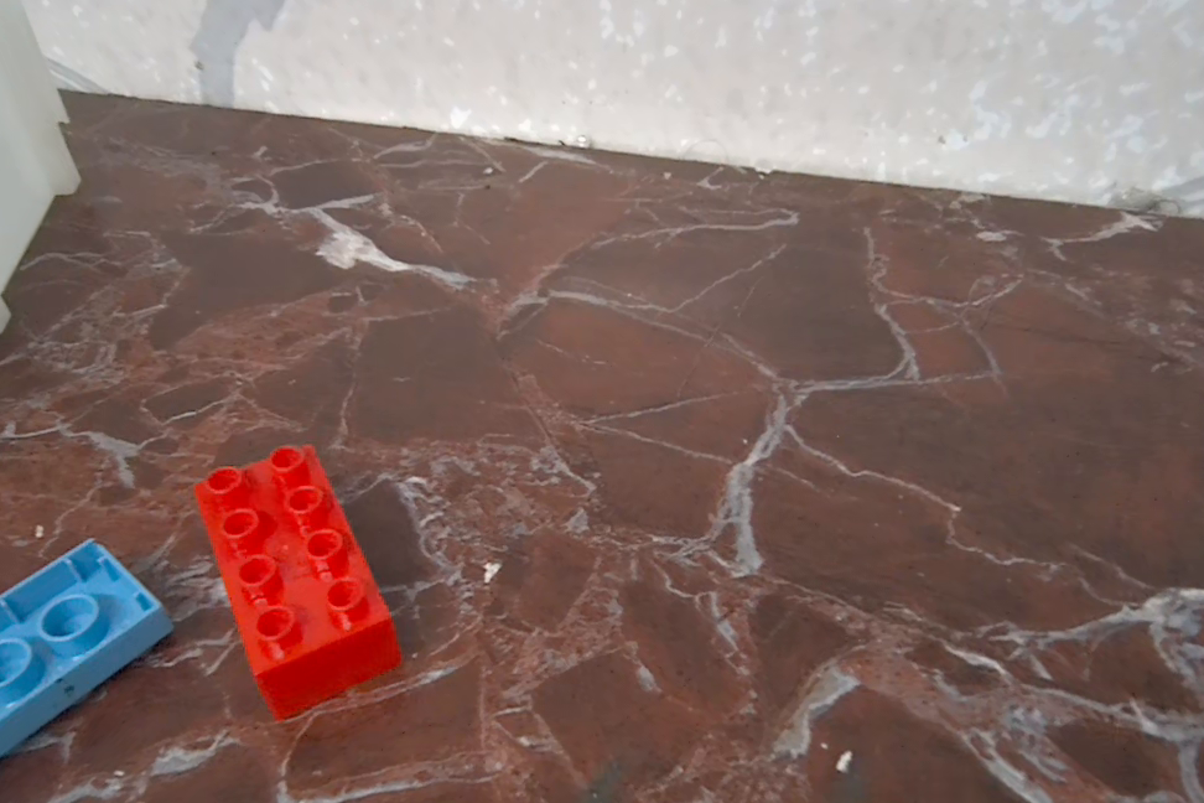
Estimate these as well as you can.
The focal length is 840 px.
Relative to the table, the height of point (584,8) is 4.0 cm.
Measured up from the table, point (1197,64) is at 4.3 cm.
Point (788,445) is 0.0 cm above the table.
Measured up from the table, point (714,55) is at 2.7 cm.
